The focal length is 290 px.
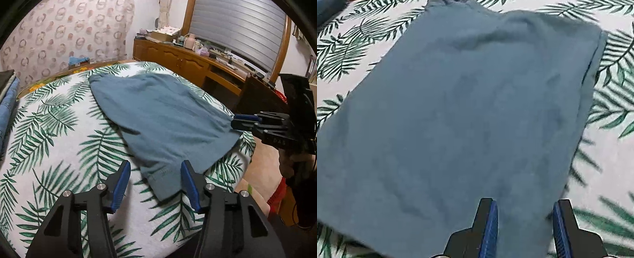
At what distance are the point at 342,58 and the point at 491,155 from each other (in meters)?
0.236

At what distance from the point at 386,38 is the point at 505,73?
0.174 metres

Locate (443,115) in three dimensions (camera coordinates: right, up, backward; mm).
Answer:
(-22, 9, -208)

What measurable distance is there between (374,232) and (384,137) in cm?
6.8

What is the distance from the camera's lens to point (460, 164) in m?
0.177

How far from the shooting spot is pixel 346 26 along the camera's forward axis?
0.402 m

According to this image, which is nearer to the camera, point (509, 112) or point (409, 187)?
point (409, 187)

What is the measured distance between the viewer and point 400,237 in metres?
0.150

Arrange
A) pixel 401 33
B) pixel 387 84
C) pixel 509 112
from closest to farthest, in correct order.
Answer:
1. pixel 509 112
2. pixel 387 84
3. pixel 401 33

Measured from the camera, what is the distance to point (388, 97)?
0.750 ft

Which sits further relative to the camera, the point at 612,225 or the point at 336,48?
the point at 336,48

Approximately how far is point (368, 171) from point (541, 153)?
0.106 m

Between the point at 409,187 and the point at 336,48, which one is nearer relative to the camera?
the point at 409,187

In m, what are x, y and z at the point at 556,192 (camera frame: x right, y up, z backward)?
(0.041, -0.033, -0.150)

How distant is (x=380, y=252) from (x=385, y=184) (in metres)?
0.042

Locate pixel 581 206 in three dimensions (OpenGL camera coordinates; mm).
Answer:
(53, -39, -144)

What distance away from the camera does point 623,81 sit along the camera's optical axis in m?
0.207

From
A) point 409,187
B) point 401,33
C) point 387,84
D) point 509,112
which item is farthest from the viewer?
point 401,33

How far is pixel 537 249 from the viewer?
0.438 ft

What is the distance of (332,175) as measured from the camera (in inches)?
7.34

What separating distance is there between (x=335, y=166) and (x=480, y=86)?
11.8 cm

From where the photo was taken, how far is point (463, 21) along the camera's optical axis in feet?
0.982

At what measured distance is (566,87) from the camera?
206mm
